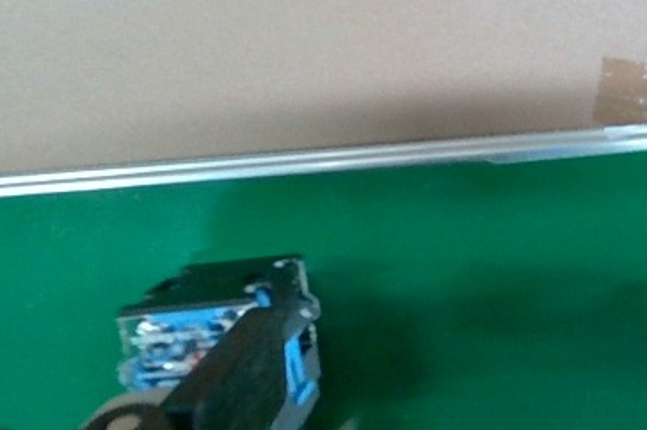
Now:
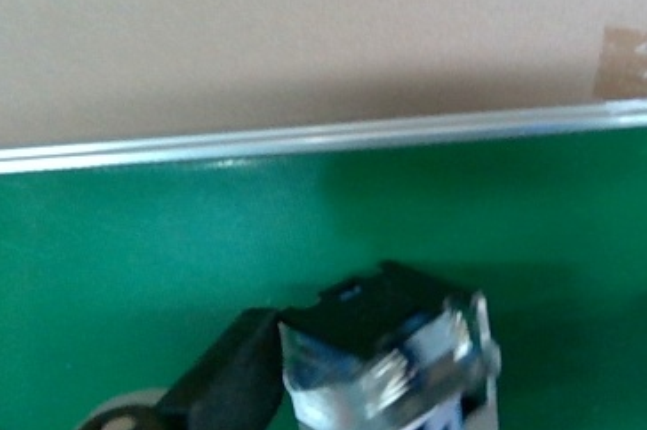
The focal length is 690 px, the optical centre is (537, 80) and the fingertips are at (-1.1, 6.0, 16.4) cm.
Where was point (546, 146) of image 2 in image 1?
[549, 167]
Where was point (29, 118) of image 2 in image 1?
[66, 143]
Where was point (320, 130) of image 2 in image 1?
[341, 154]
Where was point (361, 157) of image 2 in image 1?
[379, 176]
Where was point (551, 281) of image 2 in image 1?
[552, 287]
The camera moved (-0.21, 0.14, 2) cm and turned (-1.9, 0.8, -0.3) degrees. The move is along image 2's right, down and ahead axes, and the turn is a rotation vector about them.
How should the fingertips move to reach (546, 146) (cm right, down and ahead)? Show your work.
Same point in image 1: (549, 167)
Lens distortion: small
Corrected for the turn = (549, 167) rotated by (1.9, -0.8, 0.3) degrees = (539, 144)
Parallax in x = 539 - 546 = -7 px, too small to triangulate
Depth ≈ 15.1 cm
Right of the camera = (x - centre x) × depth / focal length = (546 - 537) × 15.1 / 690 = 0.2 cm
Down from the camera = (y - centre y) × depth / focal length = (146 - 80) × 15.1 / 690 = 1.4 cm
From the fingertips = (right, down, depth) - fingertips = (0.2, 1.4, 15.1) - (-1.1, 6.0, 16.4) = (1.3, -4.6, -1.3) cm
Is that point where the fingertips would close? no
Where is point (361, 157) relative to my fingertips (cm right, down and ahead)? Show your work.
Same point in image 1: (379, 176)
Lens distortion: small
Corrected for the turn = (379, 176) rotated by (1.9, -0.8, 0.3) degrees = (369, 152)
Parallax in x = 369 - 361 = 8 px, too small to triangulate
Depth ≈ 15.3 cm
Right of the camera = (x - centre x) × depth / focal length = (361 - 537) × 15.3 / 690 = -3.9 cm
Down from the camera = (y - centre y) × depth / focal length = (157 - 80) × 15.3 / 690 = 1.7 cm
From the fingertips = (right, down, depth) - fingertips = (-3.9, 1.7, 15.3) - (-1.1, 6.0, 16.4) = (-2.8, -4.3, -1.1) cm
Is that point where the fingertips would close? no
